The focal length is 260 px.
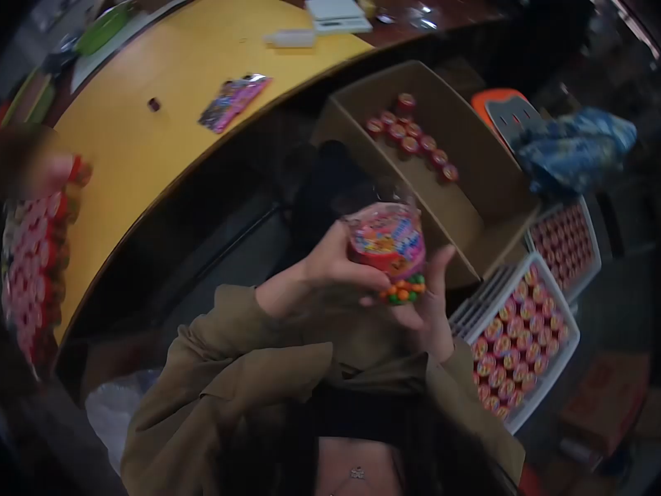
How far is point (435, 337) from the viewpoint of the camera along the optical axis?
29.1 cm

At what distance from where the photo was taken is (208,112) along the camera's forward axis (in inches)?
15.93

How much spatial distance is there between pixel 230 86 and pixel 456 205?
0.834m

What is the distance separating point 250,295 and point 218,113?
352 millimetres

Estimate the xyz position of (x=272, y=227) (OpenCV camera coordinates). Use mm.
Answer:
(-226, -81, 973)

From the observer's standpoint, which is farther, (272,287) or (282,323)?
(282,323)

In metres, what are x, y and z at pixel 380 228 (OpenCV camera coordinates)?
(0.039, -0.015, 0.193)

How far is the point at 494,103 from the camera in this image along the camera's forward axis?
678mm

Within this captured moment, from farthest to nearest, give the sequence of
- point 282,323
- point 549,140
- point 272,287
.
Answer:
point 549,140
point 282,323
point 272,287

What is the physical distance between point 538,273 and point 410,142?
615mm

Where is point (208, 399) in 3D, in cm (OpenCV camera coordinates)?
(-9.9, 12.0, 16.0)

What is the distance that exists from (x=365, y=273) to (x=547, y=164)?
2.117ft

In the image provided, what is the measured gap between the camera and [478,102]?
68.6cm

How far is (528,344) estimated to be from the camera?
0.531 metres

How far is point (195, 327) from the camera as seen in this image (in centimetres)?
31.3

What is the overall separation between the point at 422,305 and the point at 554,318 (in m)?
0.646

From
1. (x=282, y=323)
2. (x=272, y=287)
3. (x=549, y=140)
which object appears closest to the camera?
(x=272, y=287)

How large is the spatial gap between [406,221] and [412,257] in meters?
0.036

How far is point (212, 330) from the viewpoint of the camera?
30.1 cm

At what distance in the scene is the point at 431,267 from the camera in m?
0.242

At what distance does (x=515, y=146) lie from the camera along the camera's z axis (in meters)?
0.647

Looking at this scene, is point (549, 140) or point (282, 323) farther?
point (549, 140)
